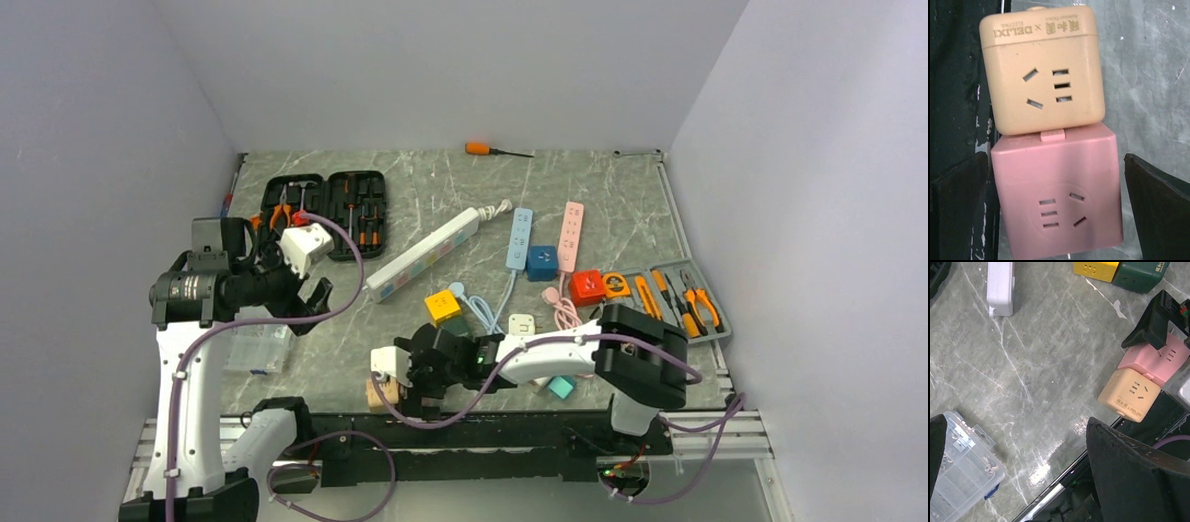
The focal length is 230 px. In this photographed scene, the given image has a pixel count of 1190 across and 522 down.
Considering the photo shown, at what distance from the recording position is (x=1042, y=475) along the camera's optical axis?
0.391m

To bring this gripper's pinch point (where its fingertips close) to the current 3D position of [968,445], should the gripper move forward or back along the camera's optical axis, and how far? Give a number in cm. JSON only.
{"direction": "forward", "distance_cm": 18.8}

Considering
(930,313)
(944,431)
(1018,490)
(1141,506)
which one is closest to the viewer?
(1141,506)

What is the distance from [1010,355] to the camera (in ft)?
1.204

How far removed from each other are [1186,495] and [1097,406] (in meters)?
0.329

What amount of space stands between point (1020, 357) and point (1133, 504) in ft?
1.017

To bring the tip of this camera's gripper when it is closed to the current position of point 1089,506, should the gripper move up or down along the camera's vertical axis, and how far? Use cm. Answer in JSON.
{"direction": "down", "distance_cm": 11.5}

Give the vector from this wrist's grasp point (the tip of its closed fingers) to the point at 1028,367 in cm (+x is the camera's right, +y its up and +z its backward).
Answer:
(-2.3, 5.8, -22.5)

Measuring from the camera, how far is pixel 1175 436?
1.280ft

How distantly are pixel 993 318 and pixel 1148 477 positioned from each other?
0.342 meters

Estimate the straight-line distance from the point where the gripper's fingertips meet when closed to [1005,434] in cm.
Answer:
24.5

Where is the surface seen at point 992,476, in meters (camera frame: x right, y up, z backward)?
(-0.101, -0.127, -0.338)

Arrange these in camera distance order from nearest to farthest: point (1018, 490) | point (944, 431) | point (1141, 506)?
point (1141, 506), point (944, 431), point (1018, 490)

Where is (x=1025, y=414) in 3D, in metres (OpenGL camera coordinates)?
(-0.058, -0.037, -0.378)

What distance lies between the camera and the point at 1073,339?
1.230ft

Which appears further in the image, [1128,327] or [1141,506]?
[1128,327]

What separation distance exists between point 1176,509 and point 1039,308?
1.135 ft

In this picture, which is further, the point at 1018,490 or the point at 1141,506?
the point at 1018,490

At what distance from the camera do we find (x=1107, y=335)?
380 millimetres

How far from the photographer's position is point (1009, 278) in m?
0.283

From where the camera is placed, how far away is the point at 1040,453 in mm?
387

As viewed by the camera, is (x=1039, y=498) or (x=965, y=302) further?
(x=1039, y=498)

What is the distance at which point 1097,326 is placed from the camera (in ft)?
1.237

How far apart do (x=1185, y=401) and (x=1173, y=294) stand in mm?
254

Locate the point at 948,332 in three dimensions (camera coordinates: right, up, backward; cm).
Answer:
(-17.9, 9.6, -35.3)

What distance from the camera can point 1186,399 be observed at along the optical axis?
196 millimetres

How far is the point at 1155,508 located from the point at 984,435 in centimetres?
30.7
